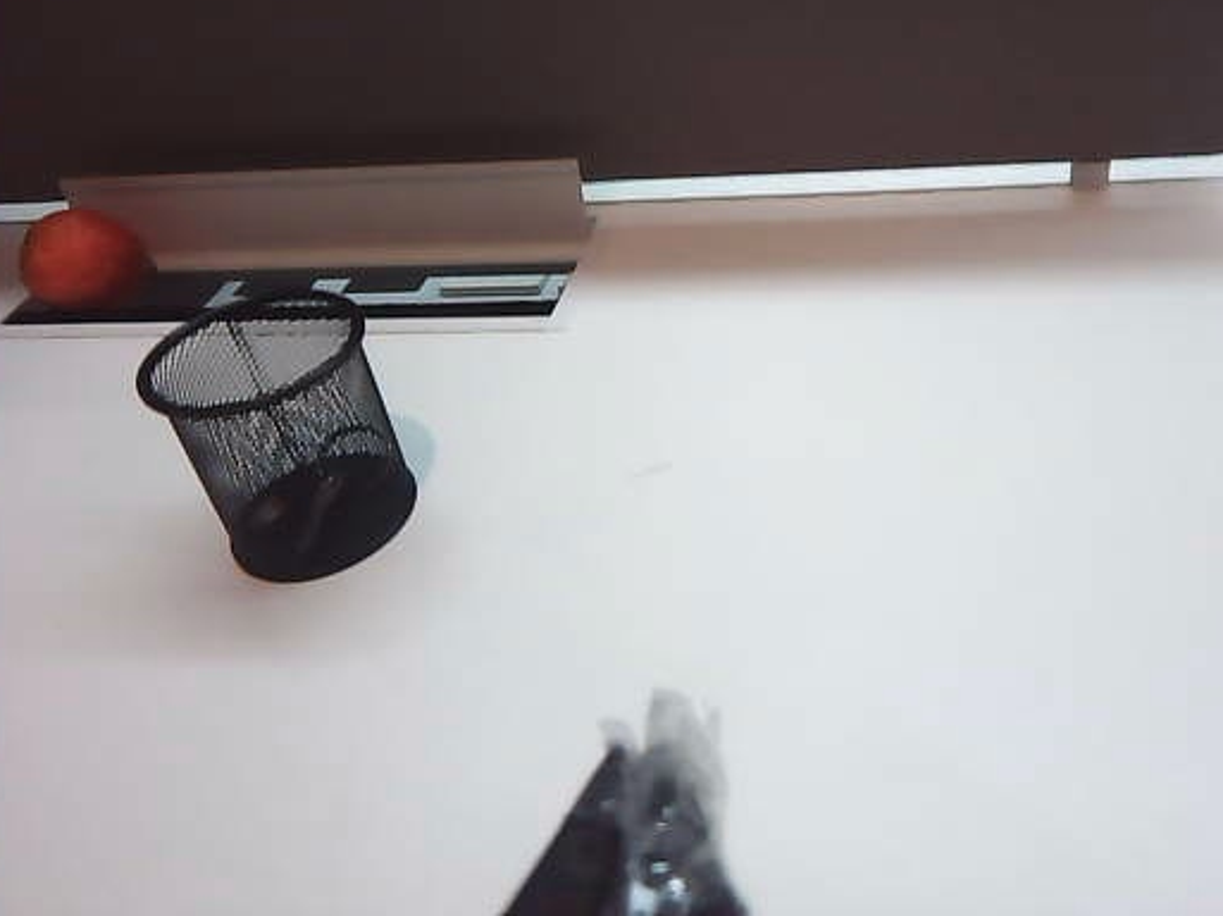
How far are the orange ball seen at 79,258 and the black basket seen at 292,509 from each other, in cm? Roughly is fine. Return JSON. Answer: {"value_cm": 35}
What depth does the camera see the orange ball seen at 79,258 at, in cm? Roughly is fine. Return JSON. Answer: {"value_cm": 69}
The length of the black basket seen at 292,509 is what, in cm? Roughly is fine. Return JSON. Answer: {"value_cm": 13}
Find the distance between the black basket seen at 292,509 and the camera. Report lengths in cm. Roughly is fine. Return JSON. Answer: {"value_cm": 46}
